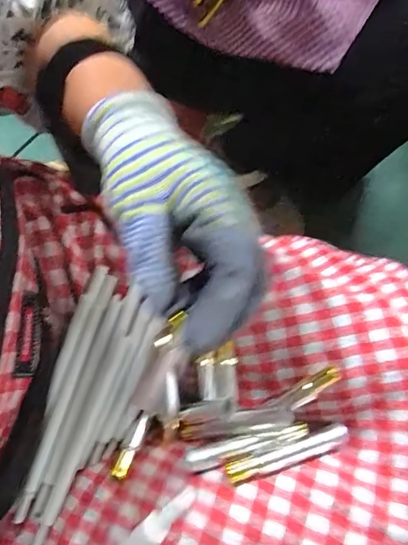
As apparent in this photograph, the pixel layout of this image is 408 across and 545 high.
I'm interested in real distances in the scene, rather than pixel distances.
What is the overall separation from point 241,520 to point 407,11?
18.10 inches

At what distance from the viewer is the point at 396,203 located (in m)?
0.809

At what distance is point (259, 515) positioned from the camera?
27.2 cm

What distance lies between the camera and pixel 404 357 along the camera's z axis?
11.27 inches

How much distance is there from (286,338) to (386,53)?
12.52 inches

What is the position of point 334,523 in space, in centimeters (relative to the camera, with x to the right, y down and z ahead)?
(8.0, 15.6, 26.7)

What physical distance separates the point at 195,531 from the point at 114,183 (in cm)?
22.5

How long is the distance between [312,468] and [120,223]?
214mm

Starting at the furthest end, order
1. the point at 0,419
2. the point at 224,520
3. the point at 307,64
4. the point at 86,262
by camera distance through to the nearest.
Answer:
the point at 307,64 → the point at 86,262 → the point at 224,520 → the point at 0,419

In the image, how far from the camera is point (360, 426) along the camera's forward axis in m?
0.303

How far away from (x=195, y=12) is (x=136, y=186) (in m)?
0.306

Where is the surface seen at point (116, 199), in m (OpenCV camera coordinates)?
(-0.046, -0.038, 0.211)

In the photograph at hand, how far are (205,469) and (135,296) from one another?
134mm

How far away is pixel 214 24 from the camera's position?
414 mm

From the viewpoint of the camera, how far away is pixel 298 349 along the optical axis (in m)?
0.299

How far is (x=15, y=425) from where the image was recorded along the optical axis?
0.282 meters

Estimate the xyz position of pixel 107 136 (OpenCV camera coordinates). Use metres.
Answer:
(-0.054, -0.076, 0.222)

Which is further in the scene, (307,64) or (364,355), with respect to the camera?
(307,64)

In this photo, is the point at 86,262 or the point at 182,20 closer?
the point at 86,262

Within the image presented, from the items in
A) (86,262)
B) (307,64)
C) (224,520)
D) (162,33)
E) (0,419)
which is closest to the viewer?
(0,419)

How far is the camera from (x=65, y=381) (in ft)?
0.976

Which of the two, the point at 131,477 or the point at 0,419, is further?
the point at 131,477

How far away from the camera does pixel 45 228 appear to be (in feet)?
1.053
